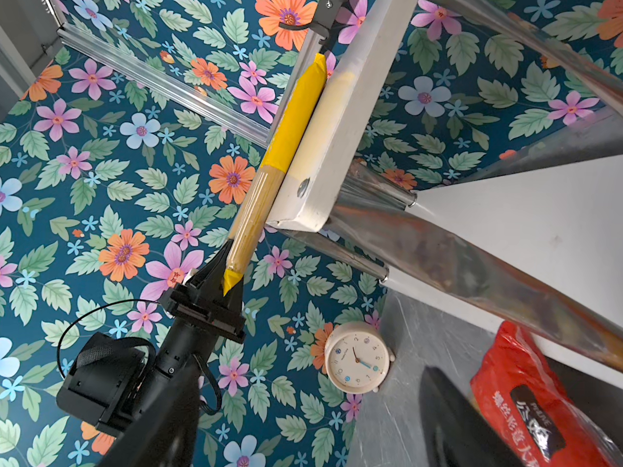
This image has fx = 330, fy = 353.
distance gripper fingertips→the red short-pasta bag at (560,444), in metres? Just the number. 0.30
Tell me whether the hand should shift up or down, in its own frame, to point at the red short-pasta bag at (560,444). down
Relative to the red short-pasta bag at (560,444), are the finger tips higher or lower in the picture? higher
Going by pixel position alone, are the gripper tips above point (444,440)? yes
